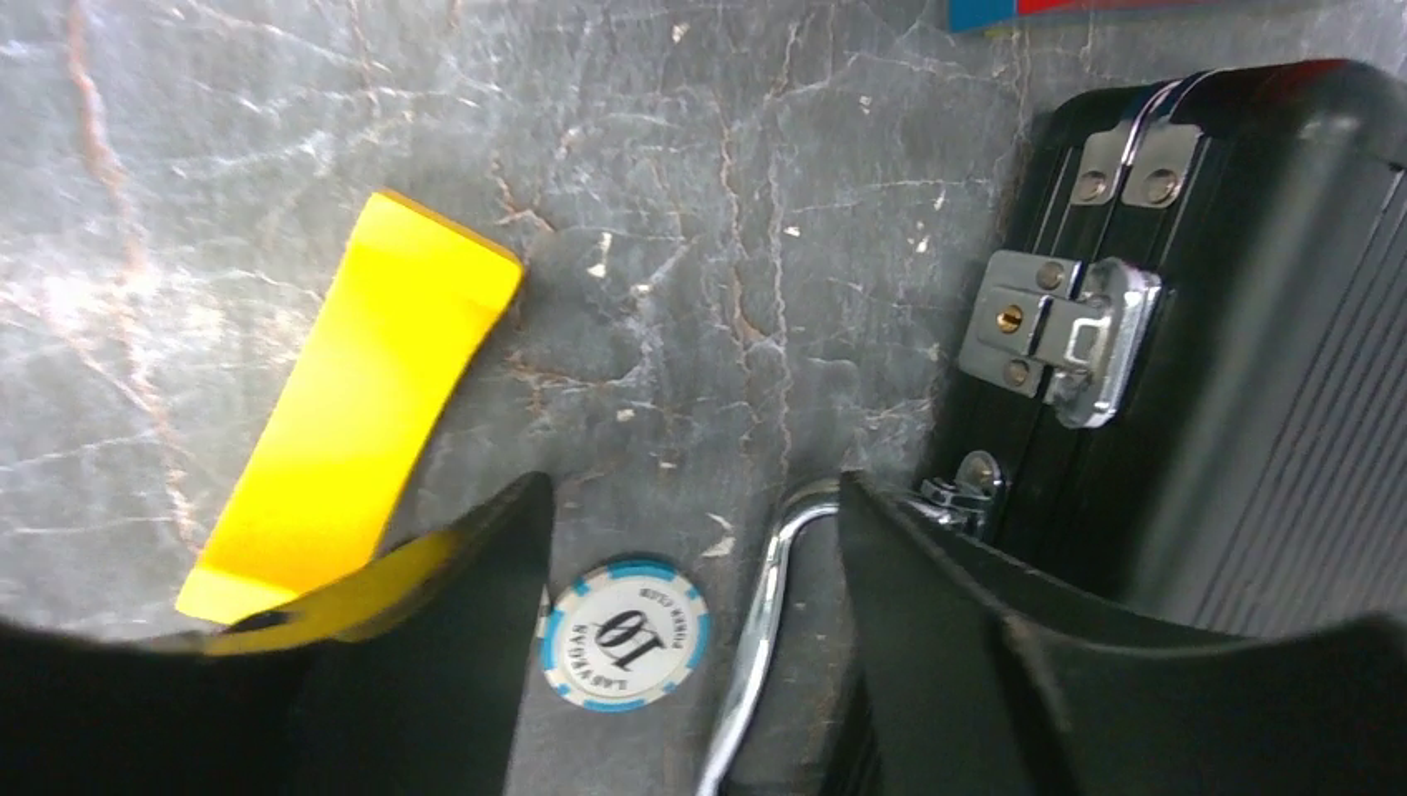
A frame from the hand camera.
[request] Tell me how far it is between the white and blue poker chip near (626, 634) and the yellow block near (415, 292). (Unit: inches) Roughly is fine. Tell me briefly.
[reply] Estimated: 4 inches.
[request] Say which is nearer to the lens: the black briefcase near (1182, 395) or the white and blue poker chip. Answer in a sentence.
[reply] The black briefcase is closer.
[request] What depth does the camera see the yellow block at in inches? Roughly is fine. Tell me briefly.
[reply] Somewhere near 4 inches.
